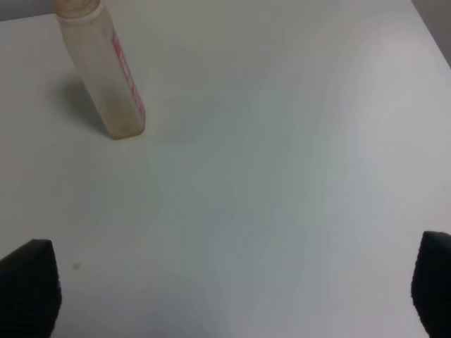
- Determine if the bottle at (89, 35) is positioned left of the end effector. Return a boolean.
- true
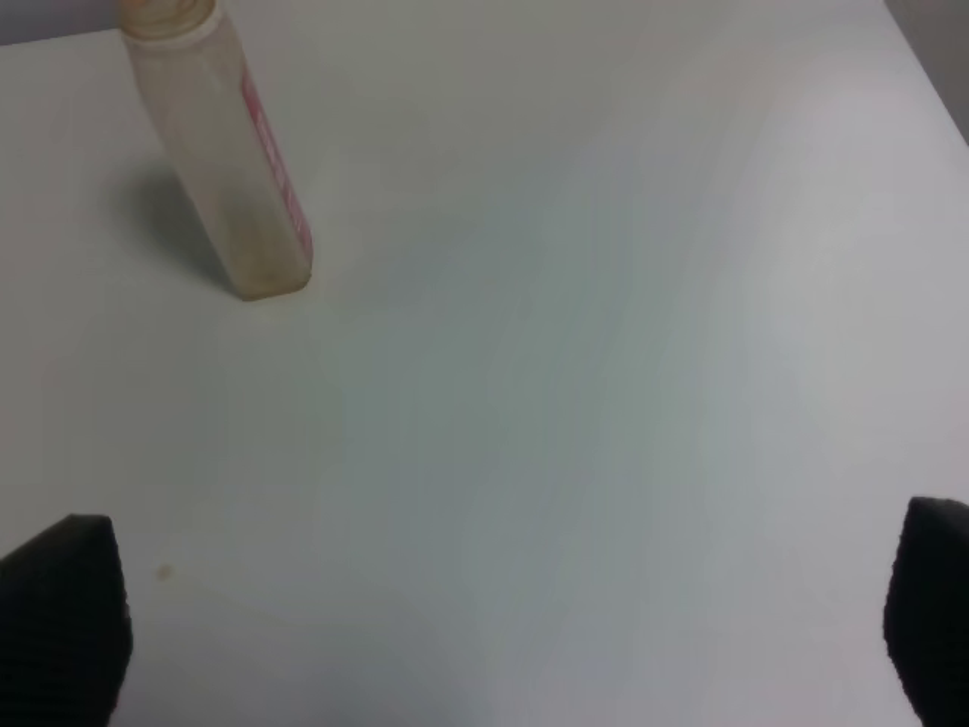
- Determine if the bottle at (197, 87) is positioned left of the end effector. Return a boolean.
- true
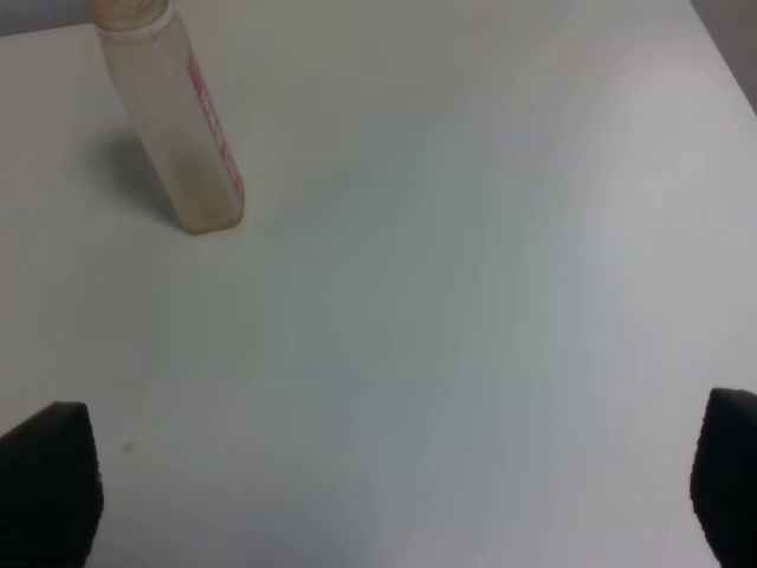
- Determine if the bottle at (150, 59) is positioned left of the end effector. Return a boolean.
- true
